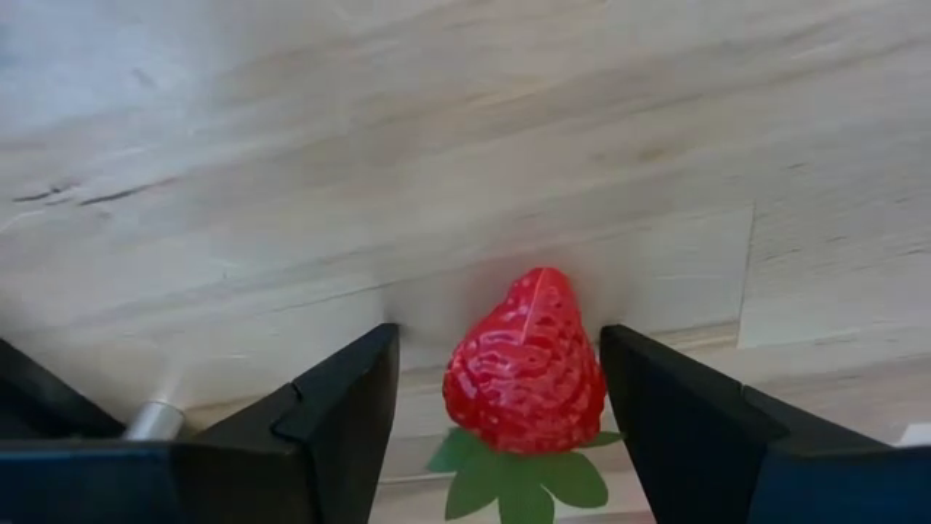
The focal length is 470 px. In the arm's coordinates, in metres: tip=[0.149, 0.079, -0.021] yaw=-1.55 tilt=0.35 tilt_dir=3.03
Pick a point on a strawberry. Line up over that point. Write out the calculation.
Strawberry: at (524, 368)
Spot straight below the gripper: (512, 349)
Error right in the image ~ 0.001 m
Error up in the image ~ 0.014 m (measured in the arm's xy plane; from this camera angle, the point appears below the landing spot)
Image right, in the arm's axes = (cos(yaw), sin(yaw)) = (cos(-1.55), sin(-1.55)) = (0.021, -1.000)
Image up, in the arm's axes = (-sin(yaw), cos(yaw)) = (1.000, 0.021)
Move = error right * image right + error up * image up = 0.001 * (0.021, -1.000) + 0.014 * (1.000, 0.021) = (0.014, -0.001) m
Target = tip + move = (0.149, 0.079) + (0.014, -0.001) = (0.163, 0.078) m
Length of the move = sqrt(0.014**2 + (-0.001)**2) = 0.014 m
Lined up already (within 0.02 m)? 0.014 < 0.02, so yes
